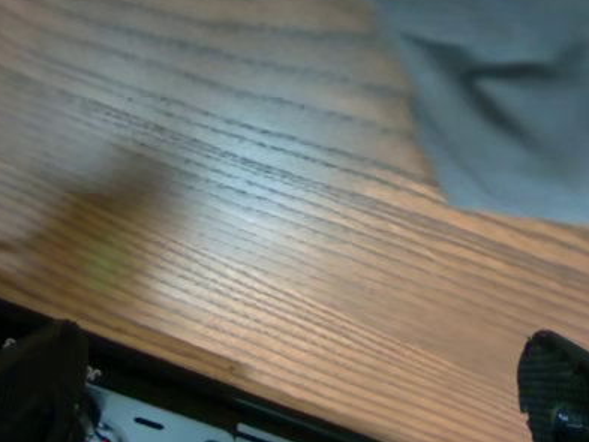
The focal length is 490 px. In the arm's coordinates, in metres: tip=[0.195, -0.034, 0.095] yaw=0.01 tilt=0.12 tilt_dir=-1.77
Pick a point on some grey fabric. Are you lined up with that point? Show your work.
Grey fabric: pixel (559, 120)
Going straight down, the gripper lands at: (311, 118)
Gap right in the image ≈ 0.091 m
Gap up in the image ≈ 0.001 m
Image right, in the arm's axes = (cos(yaw), sin(yaw)) = (cos(0.01), sin(0.01)) = (1.000, 0.010)
Image up, in the arm's axes = (-sin(yaw), cos(yaw)) = (-0.010, 1.000)
Move = gap right × image right + gap up × image up = 0.091 × (1.000, 0.010) + 0.001 × (-0.010, 1.000) = (0.091, 0.002) m
Goal = tip + move = (0.195, -0.034) + (0.091, 0.002) = (0.286, -0.032) m
Distance to move = √(0.091² + 0.002²) = 0.091 m
Lined up (within 0.02 m)? 0.091 ≥ 0.02, so no
